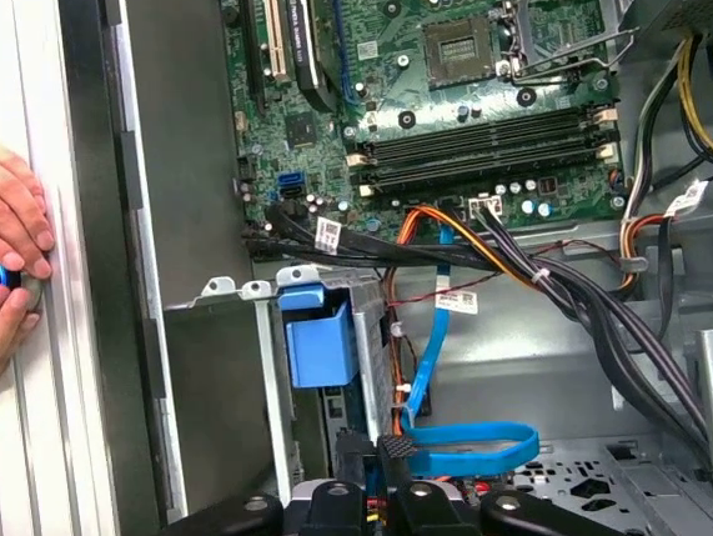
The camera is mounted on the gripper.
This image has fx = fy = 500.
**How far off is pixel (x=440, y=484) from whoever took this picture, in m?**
0.120 meters

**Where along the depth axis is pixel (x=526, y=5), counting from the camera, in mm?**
306 millimeters

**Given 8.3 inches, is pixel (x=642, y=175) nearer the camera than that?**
no

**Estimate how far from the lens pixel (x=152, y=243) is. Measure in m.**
0.196 meters

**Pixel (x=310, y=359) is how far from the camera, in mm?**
194 millimeters

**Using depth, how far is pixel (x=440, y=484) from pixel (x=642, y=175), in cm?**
25.3 centimeters

